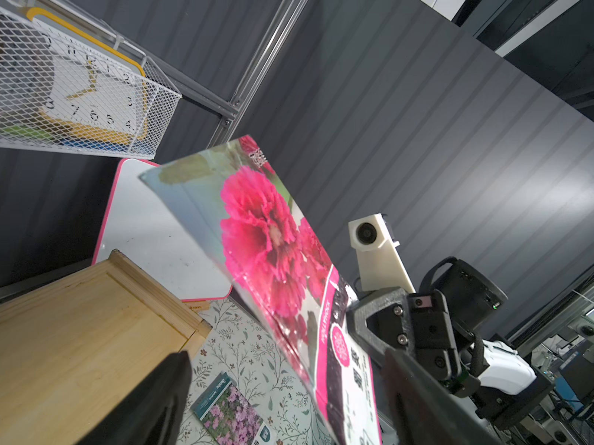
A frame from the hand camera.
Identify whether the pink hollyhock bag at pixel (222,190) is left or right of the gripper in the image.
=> Left.
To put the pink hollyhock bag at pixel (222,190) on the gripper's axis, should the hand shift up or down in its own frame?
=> Up.
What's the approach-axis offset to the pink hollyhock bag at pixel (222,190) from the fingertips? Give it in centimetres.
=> Approx. 4 centimetres.
